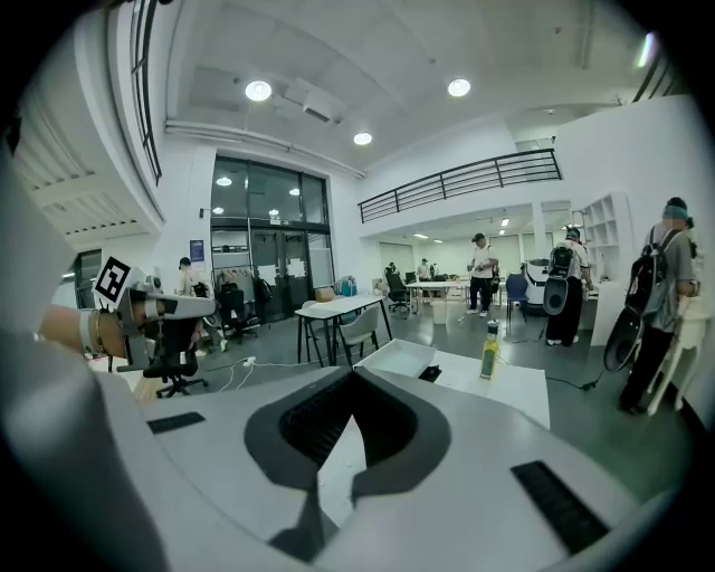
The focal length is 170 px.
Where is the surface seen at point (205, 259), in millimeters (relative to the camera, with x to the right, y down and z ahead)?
(-3285, -499, 2971)

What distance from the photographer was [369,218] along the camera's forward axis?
604.6 cm

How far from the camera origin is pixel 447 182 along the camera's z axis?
3.995 m

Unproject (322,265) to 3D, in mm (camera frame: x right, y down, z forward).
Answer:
(-1076, -568, 5501)

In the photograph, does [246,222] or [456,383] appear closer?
[456,383]

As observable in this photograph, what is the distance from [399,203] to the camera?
5.137 meters

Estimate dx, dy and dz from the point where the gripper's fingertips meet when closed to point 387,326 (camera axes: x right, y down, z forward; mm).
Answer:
(504, 630, 2420)

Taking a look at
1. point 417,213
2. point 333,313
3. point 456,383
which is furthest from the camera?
point 417,213

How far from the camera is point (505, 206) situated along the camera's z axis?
9.868ft

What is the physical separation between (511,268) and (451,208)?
5.395 metres

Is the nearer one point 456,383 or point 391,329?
point 456,383

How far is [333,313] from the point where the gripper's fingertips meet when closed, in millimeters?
1757

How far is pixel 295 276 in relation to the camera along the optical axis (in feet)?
15.762

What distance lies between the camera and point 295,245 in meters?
4.837

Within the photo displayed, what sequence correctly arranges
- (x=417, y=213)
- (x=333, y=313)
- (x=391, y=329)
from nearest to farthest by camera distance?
(x=333, y=313) → (x=391, y=329) → (x=417, y=213)

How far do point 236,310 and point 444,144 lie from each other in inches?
268.95

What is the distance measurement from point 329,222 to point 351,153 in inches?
105.33

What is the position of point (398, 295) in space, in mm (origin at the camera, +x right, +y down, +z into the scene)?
(984, 295, 3747)

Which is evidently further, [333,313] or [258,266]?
[258,266]

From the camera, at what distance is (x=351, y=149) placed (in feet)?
16.139

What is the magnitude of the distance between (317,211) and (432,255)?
6.226m

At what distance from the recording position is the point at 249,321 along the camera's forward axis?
360.0cm

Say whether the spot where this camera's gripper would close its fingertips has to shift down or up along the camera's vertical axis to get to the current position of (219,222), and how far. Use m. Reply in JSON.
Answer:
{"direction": "up", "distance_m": 1.512}

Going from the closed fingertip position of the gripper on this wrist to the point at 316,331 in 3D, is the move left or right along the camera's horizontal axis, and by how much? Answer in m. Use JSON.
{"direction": "left", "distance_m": 0.473}

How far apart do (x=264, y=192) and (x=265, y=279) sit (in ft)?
8.304

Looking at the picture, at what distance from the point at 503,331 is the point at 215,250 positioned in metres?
6.054

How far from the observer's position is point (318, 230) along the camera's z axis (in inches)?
210.92
